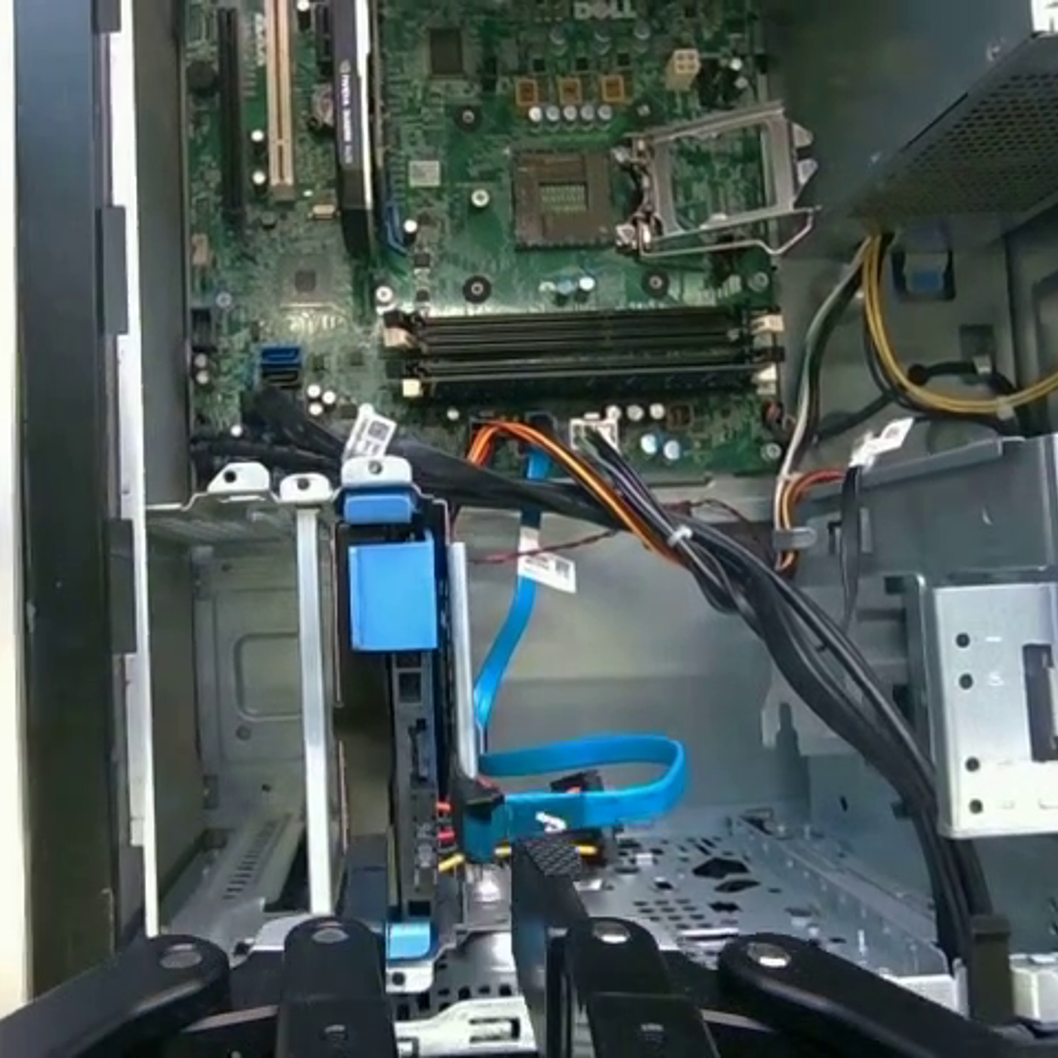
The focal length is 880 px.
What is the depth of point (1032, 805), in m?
0.211
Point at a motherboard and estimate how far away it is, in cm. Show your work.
Position in the image: (444, 197)
Endpoints: (190, 239), (761, 239)
Apparent size = 761 - 190 = 571 px
True size ~ 23.7 cm
Depth = focal length * true size / apparent size = 880 * 23.7 / 571 = 36.5 cm
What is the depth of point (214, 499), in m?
0.228
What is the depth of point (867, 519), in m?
0.300
